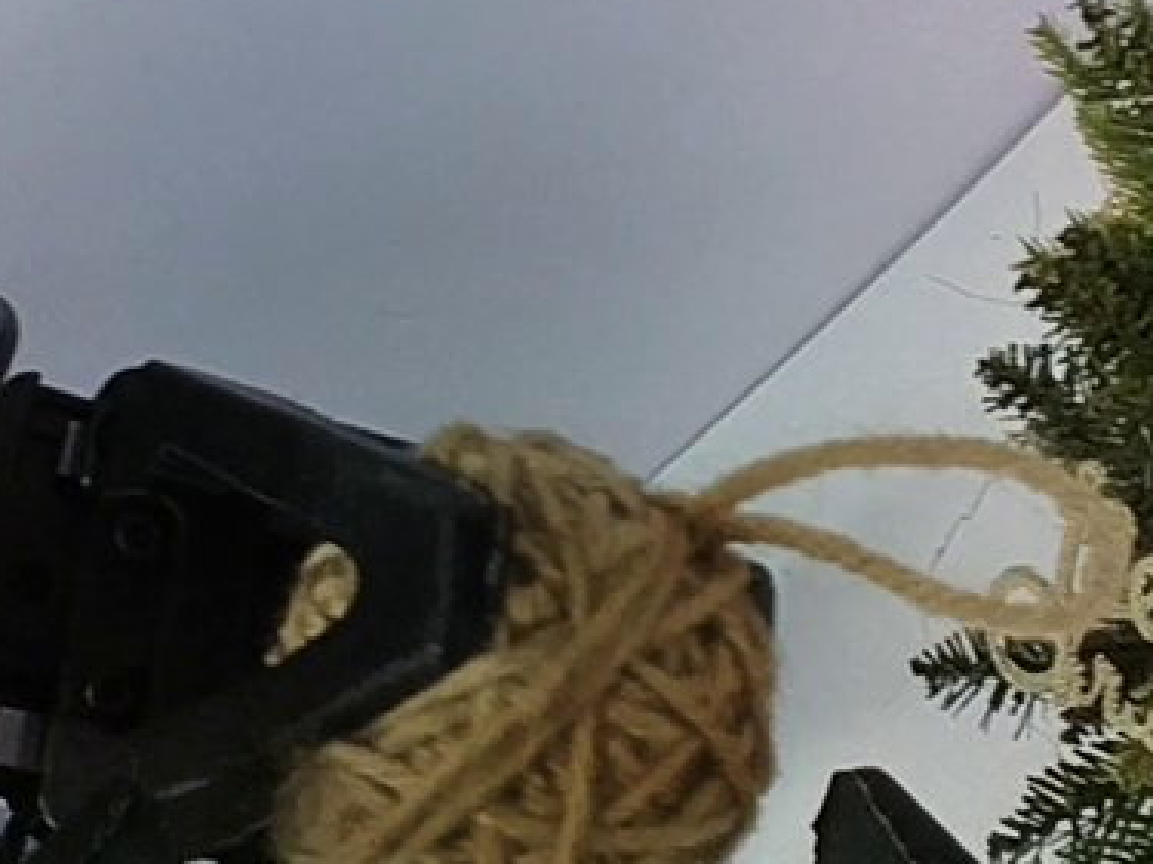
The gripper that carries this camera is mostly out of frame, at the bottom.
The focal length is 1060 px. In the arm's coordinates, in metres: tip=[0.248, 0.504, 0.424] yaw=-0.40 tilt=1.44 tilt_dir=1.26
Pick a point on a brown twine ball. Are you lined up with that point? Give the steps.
Brown twine ball: pixel (511, 834)
Spot straight below the gripper: (495, 839)
Offset right in the picture ≈ 0.011 m
Offset up in the picture ≈ -0.007 m
Picture right, in the arm's axes = (cos(yaw), sin(yaw)) = (cos(-0.40), sin(-0.40)) = (0.921, -0.389)
Picture up, in the arm's axes = (-sin(yaw), cos(yaw)) = (0.389, 0.921)
Move = offset right × picture right + offset up × picture up = 0.011 × (0.921, -0.389) + (-0.007) × (0.389, 0.921) = (0.007, -0.011) m
Goal = tip + move = (0.248, 0.504) + (0.007, -0.011) = (0.255, 0.493) m
Length of the move = √(0.007² + (-0.011)²) = 0.013 m
Lined up (within 0.02 m)? 0.013 < 0.02, so yes
